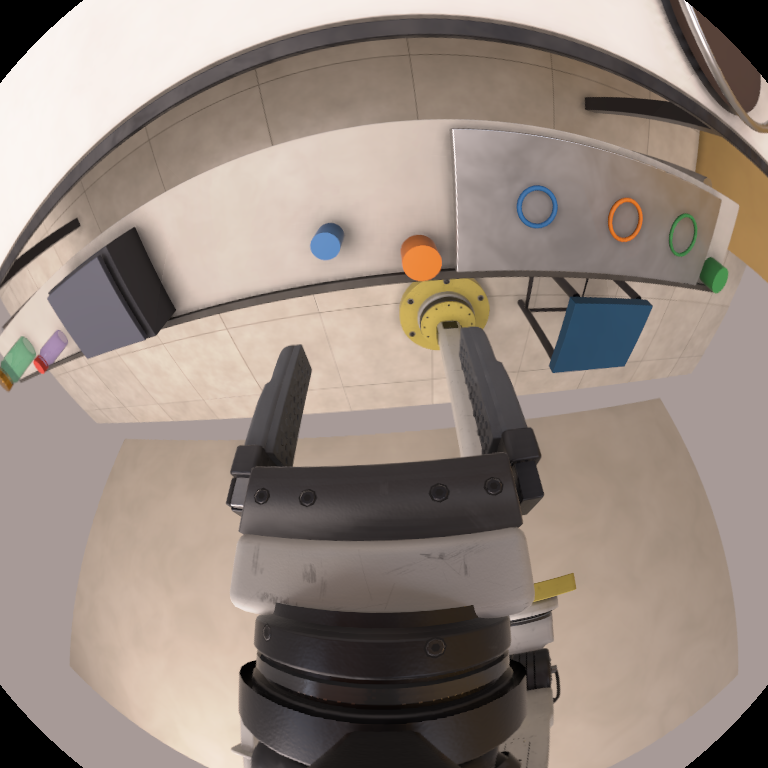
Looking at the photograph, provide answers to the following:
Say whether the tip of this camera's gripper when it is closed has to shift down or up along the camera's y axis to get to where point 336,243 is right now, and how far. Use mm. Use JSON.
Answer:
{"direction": "up", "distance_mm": 120}

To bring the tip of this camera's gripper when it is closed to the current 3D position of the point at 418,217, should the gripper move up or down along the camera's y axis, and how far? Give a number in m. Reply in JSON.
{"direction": "up", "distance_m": 0.158}

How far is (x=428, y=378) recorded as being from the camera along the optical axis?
1.43 metres

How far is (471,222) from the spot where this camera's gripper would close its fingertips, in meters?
0.22

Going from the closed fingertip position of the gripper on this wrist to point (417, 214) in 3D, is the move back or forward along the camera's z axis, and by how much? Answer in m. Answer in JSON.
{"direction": "forward", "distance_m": 0.139}

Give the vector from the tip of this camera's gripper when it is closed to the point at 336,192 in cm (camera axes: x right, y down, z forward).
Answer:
(-4.7, -17.7, 12.0)

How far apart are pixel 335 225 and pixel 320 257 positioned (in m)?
0.04

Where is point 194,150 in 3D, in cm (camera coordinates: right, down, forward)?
(-63.2, -77.9, 61.2)

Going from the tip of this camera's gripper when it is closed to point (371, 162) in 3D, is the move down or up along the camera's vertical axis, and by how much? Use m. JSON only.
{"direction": "up", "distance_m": 0.198}

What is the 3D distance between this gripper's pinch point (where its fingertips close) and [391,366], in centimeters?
124.5

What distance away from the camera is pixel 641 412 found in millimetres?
1558

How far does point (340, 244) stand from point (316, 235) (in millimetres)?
25

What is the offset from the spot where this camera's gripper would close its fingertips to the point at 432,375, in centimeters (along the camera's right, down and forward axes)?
(23.7, -2.6, 128.8)

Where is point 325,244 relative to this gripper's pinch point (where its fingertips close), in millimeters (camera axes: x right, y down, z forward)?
(-56, -120, 130)

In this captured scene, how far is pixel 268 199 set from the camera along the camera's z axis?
24.9 cm

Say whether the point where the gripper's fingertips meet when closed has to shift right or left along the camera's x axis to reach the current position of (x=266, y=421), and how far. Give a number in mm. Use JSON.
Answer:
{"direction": "left", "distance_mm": 40}

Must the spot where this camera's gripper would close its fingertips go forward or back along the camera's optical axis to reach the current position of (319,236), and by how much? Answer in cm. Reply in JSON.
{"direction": "forward", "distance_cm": 12.4}

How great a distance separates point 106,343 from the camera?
286 millimetres

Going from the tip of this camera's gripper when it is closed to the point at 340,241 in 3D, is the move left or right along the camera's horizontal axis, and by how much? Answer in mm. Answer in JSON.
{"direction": "left", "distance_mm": 42}

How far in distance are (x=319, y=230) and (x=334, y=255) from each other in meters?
0.03
